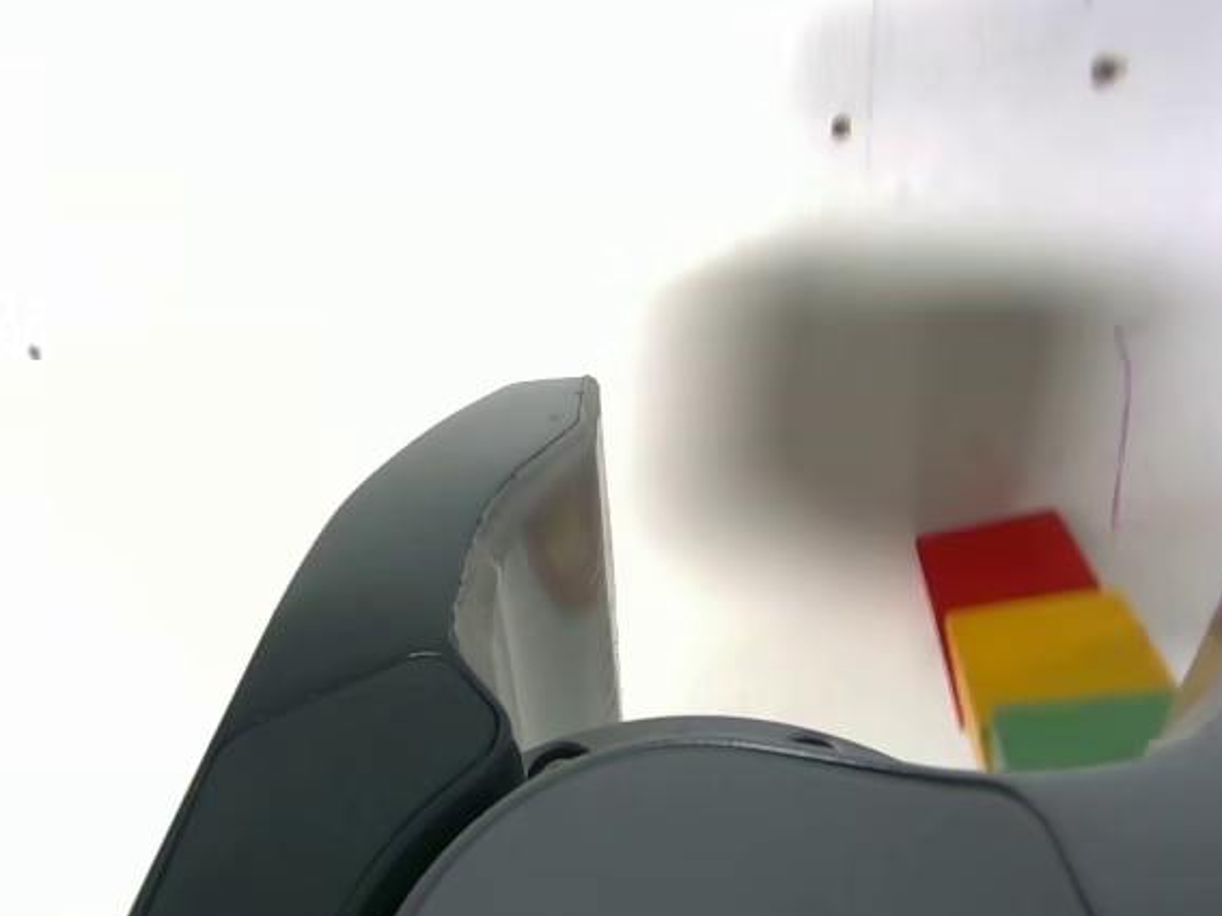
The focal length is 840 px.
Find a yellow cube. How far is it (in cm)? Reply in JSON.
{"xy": [1074, 645], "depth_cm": 19.7}
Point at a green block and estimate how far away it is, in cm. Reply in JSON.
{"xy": [1044, 733], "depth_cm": 18.1}
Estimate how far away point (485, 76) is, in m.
0.212
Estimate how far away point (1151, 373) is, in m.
0.214
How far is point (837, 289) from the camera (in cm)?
22.0
